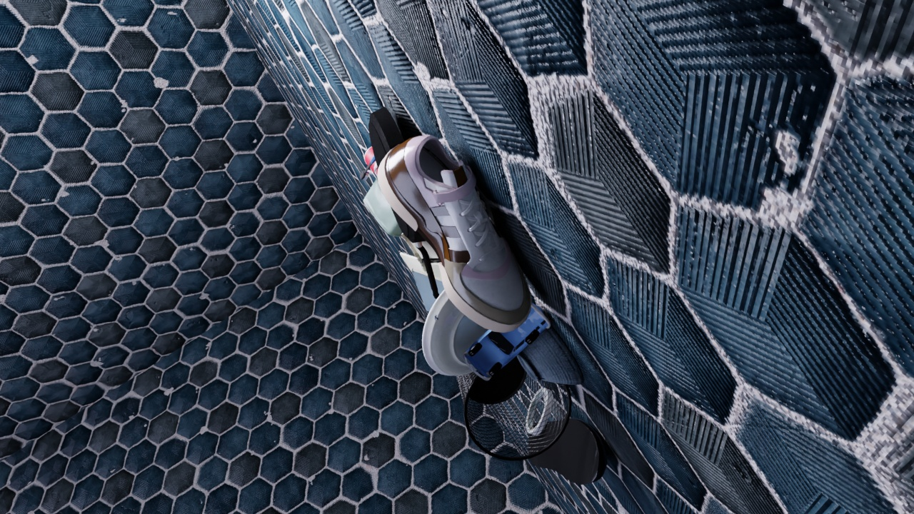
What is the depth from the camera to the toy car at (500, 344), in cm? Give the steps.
Edges: (472, 368), (542, 311)
True size parallel to the image plane ≈ 13.4 cm
Apparent size = √((542 - 472)² + (368 - 311)²) = 90 px
Focal length ≈ 660 px
Depth = focal length · true size / apparent size = 660 · 13.4 / 90 = 98.3 cm
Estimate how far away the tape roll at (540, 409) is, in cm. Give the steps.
Edges: (546, 388), (530, 435)
True size parallel to the image plane ≈ 9.7 cm
Apparent size = √((546 - 530)² + (435 - 388)²) = 50 px
Depth = focal length · true size / apparent size = 660 · 9.7 / 50 = 128.0 cm
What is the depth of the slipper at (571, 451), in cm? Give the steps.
Edges: (538, 466), (583, 422)
True size parallel to the image plane ≈ 11.7 cm
Apparent size = √((583 - 538)² + (466 - 422)²) = 63 px
Depth = focal length · true size / apparent size = 660 · 11.7 / 63 = 122.6 cm
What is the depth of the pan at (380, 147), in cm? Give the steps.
Edges: (395, 119), (433, 296)
True size parallel to the image plane ≈ 30.4 cm
Apparent size = √((433 - 395)² + (296 - 119)²) = 181 px
Depth = focal length · true size / apparent size = 660 · 30.4 / 181 = 110.9 cm
